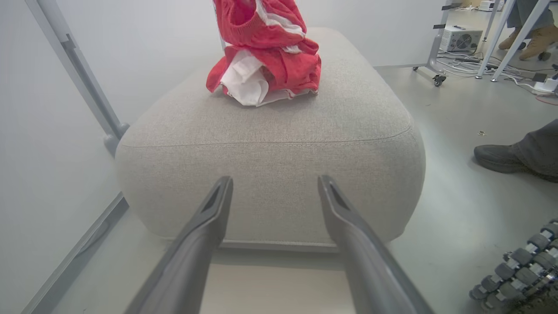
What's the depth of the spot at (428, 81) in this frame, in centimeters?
130.0cm
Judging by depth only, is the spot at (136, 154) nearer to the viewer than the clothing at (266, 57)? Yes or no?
No
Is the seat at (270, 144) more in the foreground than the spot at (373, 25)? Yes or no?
Yes
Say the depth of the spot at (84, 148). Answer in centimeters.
55.6cm
